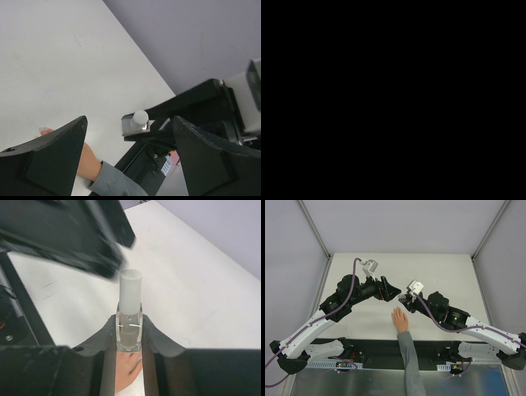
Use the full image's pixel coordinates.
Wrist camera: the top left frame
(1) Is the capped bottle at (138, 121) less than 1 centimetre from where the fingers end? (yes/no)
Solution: No.
